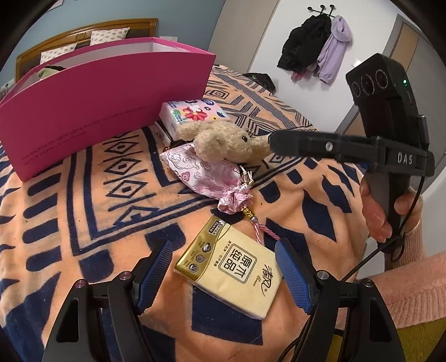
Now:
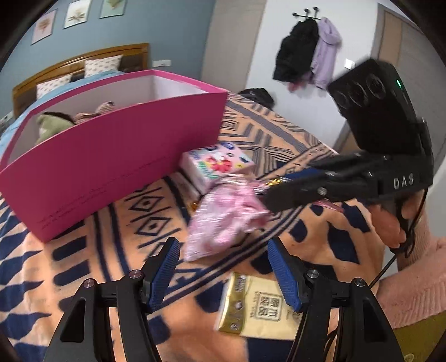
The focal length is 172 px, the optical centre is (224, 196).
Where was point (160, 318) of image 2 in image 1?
[108, 251]
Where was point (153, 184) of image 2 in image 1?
[132, 132]
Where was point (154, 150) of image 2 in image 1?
[137, 98]
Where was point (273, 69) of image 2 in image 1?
[279, 57]
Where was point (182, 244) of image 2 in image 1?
[146, 183]
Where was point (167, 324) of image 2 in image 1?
[113, 260]
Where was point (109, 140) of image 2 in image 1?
[97, 83]
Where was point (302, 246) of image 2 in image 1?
[271, 207]
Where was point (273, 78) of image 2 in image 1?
[278, 65]
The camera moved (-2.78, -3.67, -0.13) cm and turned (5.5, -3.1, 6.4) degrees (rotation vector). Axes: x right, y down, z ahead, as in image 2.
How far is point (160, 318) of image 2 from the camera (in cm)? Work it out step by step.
Match in image 1: (108, 251)
Lens distortion: too large to triangulate
Depth by eye ~ 11.0 cm
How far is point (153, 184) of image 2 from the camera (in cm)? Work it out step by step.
Match in image 1: (132, 132)
Lens distortion: too large to triangulate
Depth by eye ~ 20.7 cm
